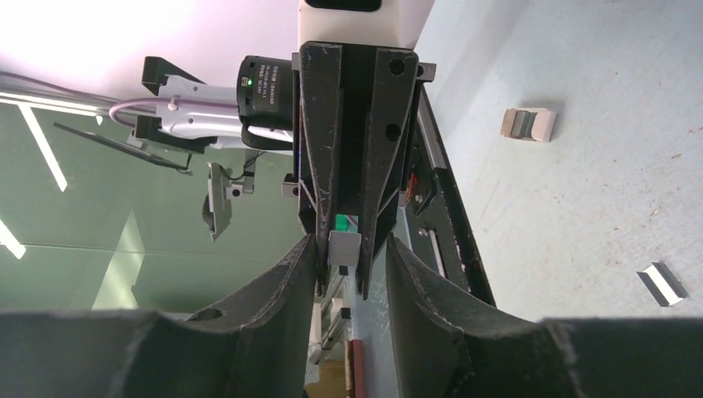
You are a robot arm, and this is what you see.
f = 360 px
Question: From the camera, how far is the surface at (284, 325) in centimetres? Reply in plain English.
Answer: The surface at (284, 325) is at a depth of 8 cm.

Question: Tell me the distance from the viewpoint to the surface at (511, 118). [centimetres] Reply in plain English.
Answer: The distance between the lens and the surface at (511, 118) is 38 cm.

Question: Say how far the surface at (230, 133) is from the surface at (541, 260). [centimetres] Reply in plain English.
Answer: Between the surface at (230, 133) and the surface at (541, 260), the distance is 34 cm.

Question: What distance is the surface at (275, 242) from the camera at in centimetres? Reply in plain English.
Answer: The distance between the lens and the surface at (275, 242) is 173 cm.

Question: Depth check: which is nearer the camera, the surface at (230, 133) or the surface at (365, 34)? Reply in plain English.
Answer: Between the surface at (230, 133) and the surface at (365, 34), the one that comes first in depth is the surface at (365, 34).

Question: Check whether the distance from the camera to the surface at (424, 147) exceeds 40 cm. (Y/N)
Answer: Y.

